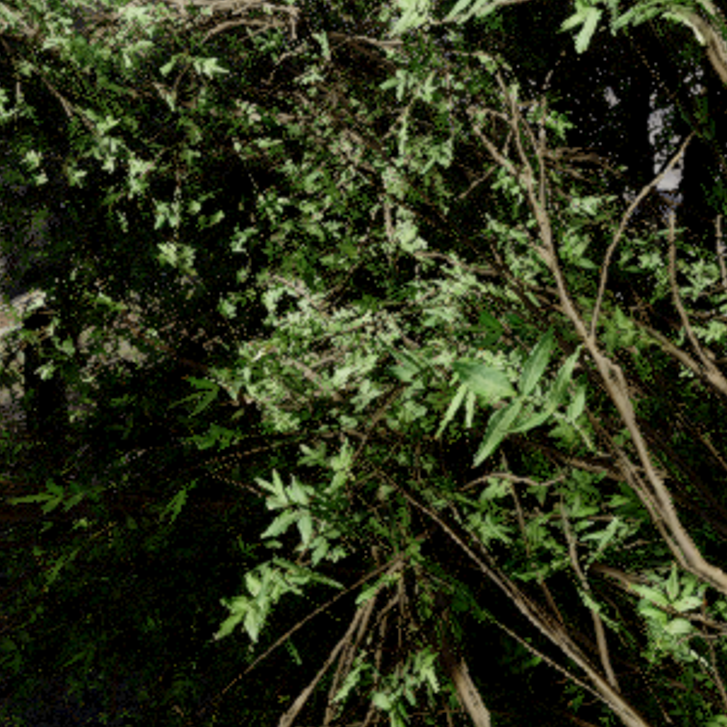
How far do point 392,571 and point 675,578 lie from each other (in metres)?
0.49

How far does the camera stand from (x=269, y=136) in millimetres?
3744

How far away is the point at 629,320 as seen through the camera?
123 centimetres

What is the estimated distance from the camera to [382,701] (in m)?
1.11

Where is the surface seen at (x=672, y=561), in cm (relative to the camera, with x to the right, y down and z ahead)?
(55, 35, 131)

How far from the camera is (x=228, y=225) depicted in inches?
149

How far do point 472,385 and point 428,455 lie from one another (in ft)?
2.60

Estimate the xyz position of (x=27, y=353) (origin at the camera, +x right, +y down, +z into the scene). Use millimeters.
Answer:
(-3502, -138, 9254)

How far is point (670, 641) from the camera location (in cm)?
125

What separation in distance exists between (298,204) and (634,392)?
5.66 feet

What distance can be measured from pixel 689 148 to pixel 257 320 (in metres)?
3.83

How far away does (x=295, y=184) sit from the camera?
360 cm

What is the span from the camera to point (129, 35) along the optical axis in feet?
12.2

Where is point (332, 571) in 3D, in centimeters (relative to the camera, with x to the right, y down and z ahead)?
(-4, 40, 158)

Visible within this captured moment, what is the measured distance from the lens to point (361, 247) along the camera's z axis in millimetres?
3420

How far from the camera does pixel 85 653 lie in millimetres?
1393
